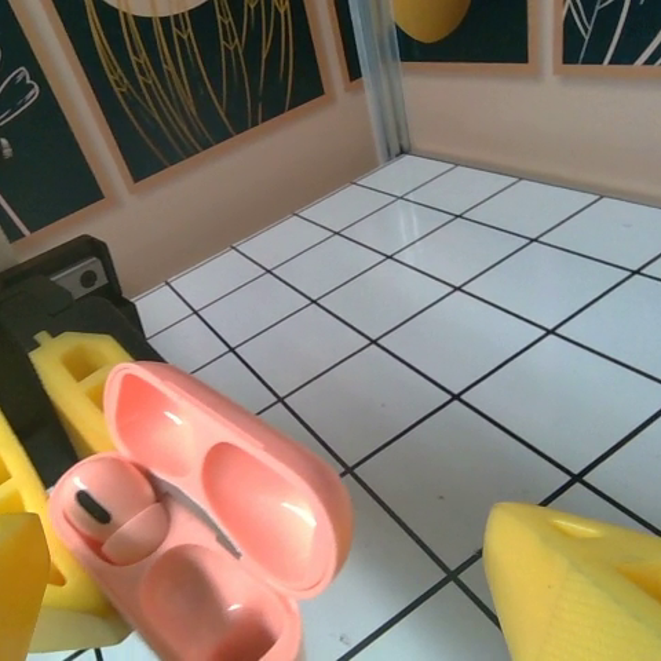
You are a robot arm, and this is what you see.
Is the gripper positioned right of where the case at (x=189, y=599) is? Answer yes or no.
Yes.
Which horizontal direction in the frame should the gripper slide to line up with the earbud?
left
